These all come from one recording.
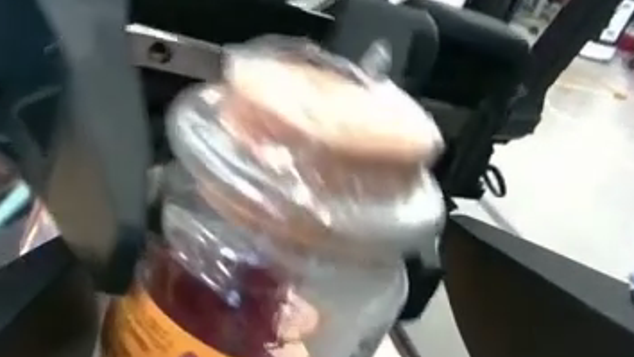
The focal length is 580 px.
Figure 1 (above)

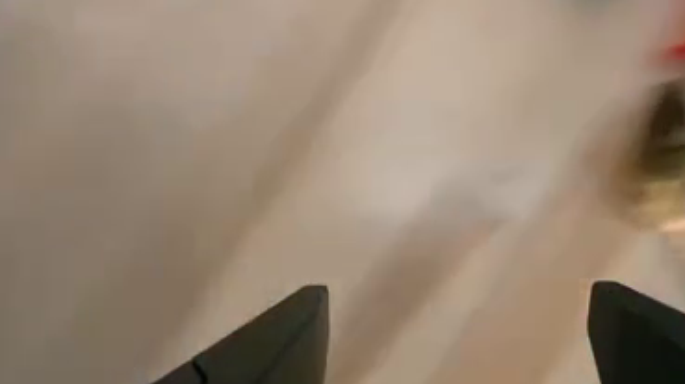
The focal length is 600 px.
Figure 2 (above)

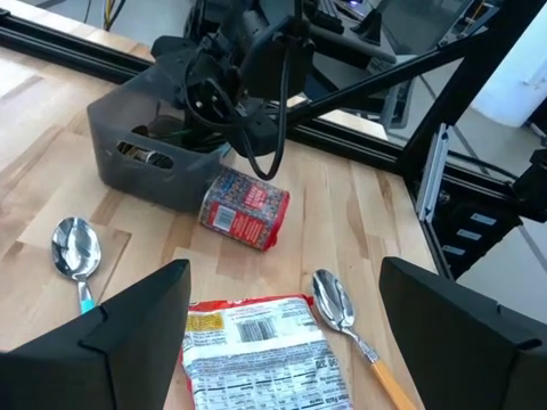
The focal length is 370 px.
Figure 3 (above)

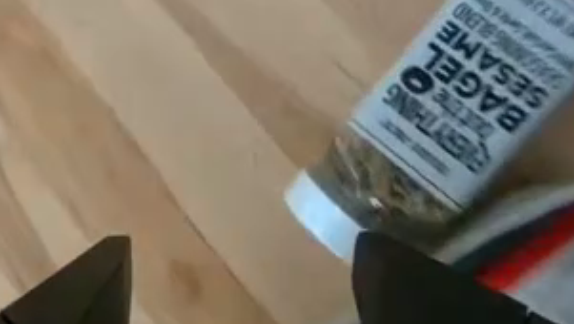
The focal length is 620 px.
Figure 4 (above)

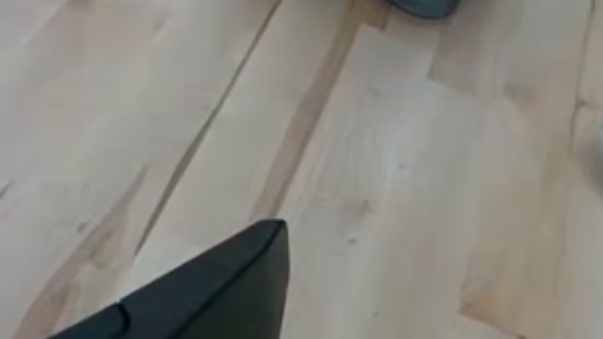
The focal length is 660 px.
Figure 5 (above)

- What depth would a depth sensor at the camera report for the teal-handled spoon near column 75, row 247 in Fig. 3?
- 0.302 meters
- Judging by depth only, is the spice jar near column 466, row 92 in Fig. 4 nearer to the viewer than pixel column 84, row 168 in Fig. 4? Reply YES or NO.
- YES
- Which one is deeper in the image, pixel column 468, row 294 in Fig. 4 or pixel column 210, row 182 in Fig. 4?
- Pixel column 210, row 182 in Fig. 4
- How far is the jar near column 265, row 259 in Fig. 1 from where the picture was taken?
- 0.079 meters
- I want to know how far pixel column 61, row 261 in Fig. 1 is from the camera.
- 0.084 meters
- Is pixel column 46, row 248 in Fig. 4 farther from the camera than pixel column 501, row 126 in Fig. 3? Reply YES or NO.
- NO
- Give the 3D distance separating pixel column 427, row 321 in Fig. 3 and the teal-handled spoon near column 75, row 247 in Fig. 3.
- 0.297 meters
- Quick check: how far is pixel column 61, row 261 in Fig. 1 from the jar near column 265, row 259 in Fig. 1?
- 0.032 meters
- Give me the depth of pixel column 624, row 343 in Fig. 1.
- 0.071 meters
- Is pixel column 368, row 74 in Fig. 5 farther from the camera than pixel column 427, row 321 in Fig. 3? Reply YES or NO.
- YES
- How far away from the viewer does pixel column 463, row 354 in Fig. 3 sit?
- 0.073 meters
